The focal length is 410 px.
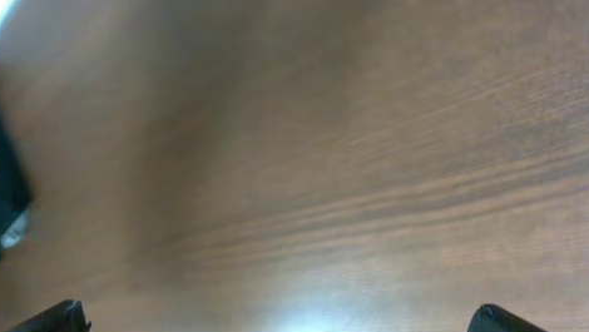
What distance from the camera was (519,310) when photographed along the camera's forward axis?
247 mm

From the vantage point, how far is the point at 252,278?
36.9cm

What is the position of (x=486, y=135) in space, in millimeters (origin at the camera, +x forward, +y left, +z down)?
(243, -113, -18)

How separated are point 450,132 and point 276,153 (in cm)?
13.6

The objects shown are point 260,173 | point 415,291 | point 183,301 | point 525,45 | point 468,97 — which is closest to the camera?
point 525,45

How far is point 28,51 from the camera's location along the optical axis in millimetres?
545

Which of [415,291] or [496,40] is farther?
[415,291]

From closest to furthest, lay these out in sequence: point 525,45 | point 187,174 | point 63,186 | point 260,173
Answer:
point 525,45 < point 260,173 < point 187,174 < point 63,186

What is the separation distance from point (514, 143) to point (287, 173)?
16.1 cm

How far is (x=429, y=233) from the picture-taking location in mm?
271

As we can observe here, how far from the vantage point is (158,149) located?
1.368ft

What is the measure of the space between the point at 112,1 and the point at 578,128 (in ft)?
1.396

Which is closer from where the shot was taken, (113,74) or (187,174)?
(187,174)

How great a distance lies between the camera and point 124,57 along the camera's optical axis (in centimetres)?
42.4

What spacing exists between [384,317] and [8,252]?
28.14 inches

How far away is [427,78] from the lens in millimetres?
256

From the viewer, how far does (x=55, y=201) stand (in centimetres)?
56.7

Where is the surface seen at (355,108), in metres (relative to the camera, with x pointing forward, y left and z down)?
(0.287, -0.042, -0.040)

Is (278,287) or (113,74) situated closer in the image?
(278,287)

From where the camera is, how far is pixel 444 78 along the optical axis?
0.251m

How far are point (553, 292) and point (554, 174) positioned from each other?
69 millimetres

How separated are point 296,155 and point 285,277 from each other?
0.352ft

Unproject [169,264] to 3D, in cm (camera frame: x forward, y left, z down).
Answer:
(43.7, 13.7, 10.8)
